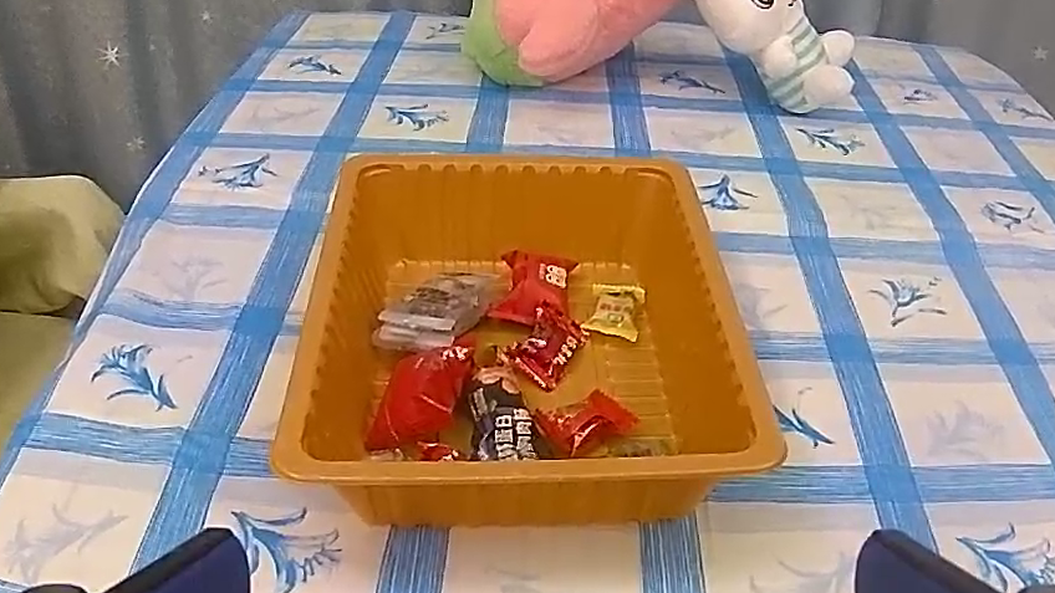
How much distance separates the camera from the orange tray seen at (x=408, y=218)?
583 mm or so.
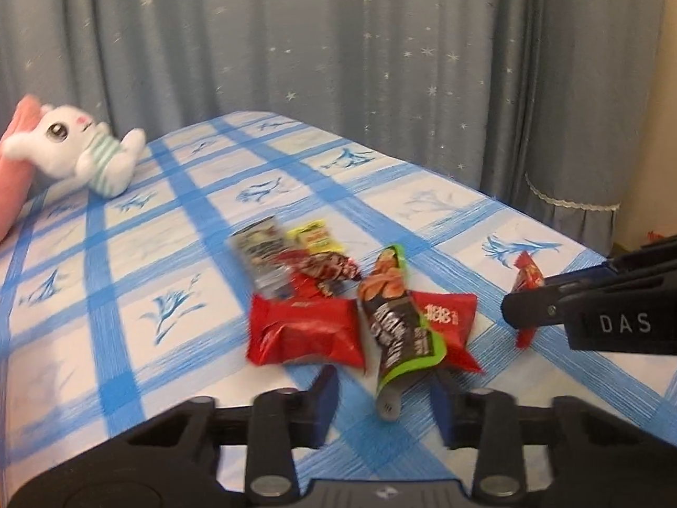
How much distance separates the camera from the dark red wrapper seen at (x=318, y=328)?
201 mm or so.
